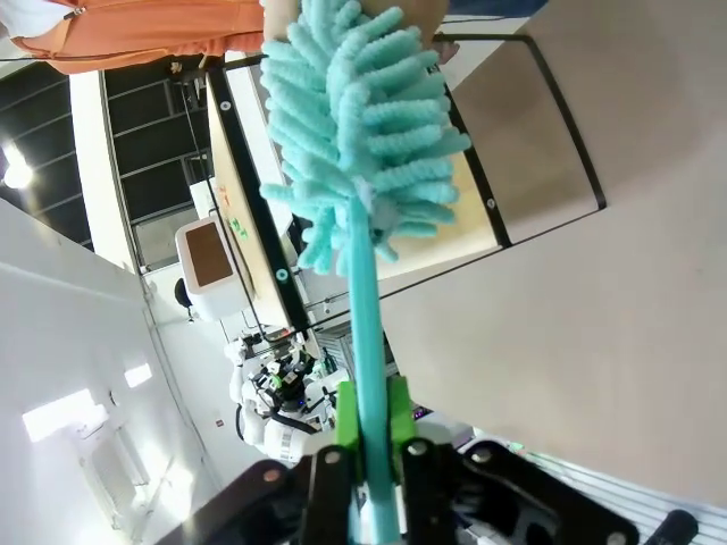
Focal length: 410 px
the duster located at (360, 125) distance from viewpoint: 14 cm
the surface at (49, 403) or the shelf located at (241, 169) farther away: The surface at (49, 403)
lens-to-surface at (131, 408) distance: 350 cm
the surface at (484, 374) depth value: 72 cm
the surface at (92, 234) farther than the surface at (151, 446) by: 138 cm
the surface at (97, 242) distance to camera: 500 cm
